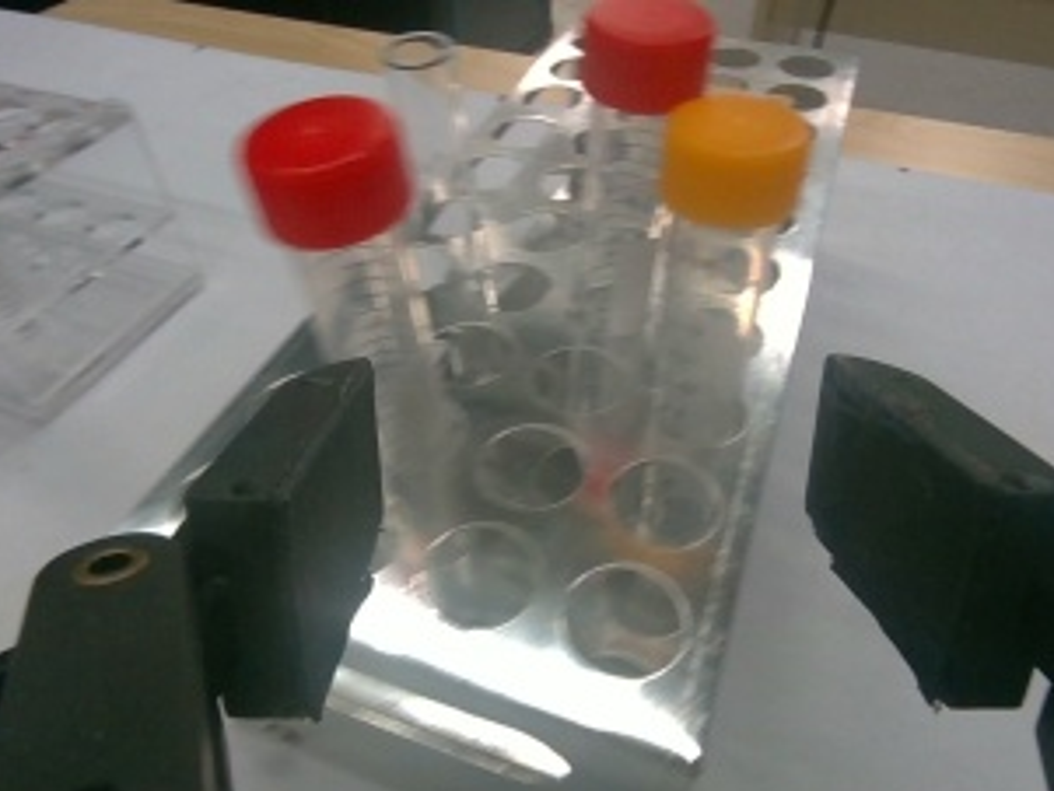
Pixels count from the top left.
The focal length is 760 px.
Prompt: How far away from the viewer does the orange-capped tube at pixel 740,138 sit? Give it in cm. No need to be exact.
Response: 10 cm

Prompt: the orange-capped tube at pixel 740,138, width
Give it in cm. No need to be exact.
Response: 2 cm

Prompt: Does the red cap at pixel 323,148 surpass 3 cm in width? Yes or no?
Response: No

